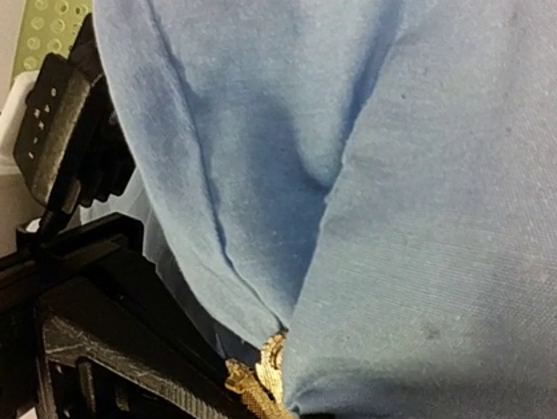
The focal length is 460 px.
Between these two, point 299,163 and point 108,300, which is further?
point 108,300

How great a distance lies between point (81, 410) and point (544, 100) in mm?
158

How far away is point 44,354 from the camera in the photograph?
0.125 m

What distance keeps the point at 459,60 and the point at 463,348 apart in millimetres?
52

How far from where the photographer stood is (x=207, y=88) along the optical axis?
97 mm

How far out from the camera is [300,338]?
0.096m

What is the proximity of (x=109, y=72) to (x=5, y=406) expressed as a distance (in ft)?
0.373

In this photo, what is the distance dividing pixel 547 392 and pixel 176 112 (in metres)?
0.089

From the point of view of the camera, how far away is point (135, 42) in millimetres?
95

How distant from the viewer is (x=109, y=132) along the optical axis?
0.122 meters

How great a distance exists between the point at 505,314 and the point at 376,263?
2.7cm

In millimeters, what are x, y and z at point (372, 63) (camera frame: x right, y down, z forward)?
(19, -30, 90)

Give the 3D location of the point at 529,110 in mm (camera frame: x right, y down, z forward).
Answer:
(41, -16, 66)

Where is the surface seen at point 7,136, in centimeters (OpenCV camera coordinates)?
(-7.8, -2.1, 11.5)

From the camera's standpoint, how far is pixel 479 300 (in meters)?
0.071

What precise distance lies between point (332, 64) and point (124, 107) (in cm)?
4.6

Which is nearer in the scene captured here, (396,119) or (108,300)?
(396,119)

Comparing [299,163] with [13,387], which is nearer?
[299,163]

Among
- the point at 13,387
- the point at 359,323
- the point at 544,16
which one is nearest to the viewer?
the point at 544,16

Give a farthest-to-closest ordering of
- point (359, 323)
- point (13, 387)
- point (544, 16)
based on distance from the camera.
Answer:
1. point (13, 387)
2. point (359, 323)
3. point (544, 16)

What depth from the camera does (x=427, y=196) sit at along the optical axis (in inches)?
3.13

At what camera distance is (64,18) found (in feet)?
0.969

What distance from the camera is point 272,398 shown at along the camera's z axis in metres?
0.118
